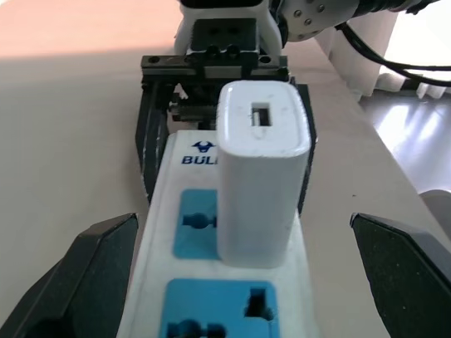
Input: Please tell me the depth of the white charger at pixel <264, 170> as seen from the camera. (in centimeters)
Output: 8
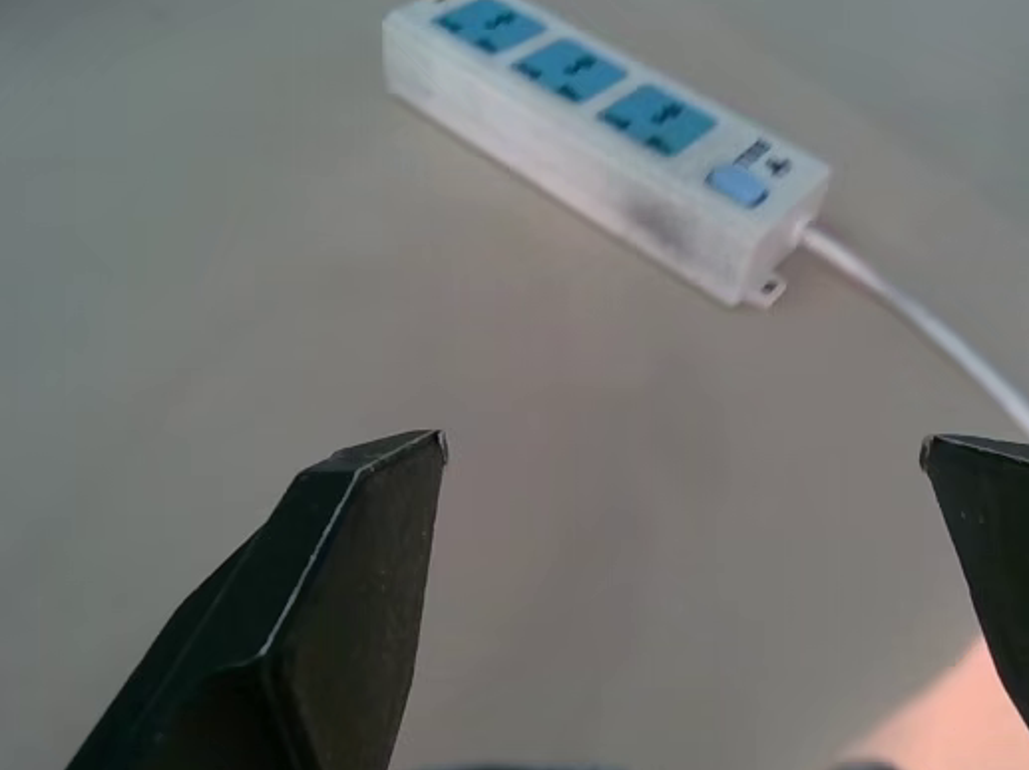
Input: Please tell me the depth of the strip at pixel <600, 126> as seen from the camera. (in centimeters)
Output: 28
